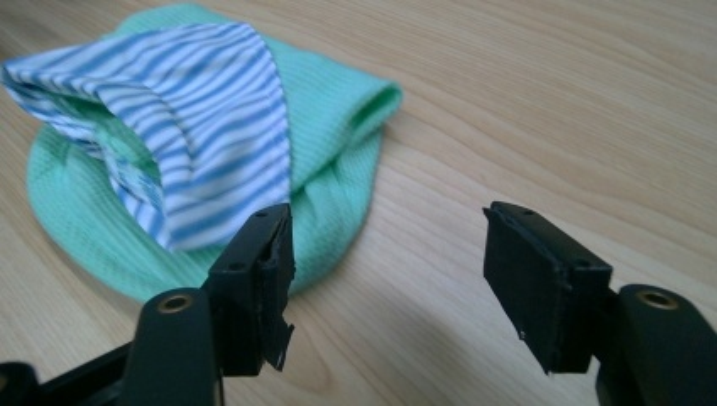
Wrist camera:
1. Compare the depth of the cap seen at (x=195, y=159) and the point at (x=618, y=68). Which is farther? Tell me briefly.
Probably the point at (x=618, y=68).
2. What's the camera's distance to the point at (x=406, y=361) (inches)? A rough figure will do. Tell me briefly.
5 inches from the camera.
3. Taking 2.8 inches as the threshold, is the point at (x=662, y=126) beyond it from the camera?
Yes
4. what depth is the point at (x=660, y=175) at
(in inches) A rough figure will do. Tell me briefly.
Estimated at 6 inches.
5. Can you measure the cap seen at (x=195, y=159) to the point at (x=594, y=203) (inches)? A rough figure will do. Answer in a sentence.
It comes to 6 inches.
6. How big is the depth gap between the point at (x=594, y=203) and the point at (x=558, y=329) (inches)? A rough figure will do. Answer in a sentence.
The gap is 3 inches.
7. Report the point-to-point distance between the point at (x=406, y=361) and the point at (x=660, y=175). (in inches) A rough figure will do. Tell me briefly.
roughly 5 inches
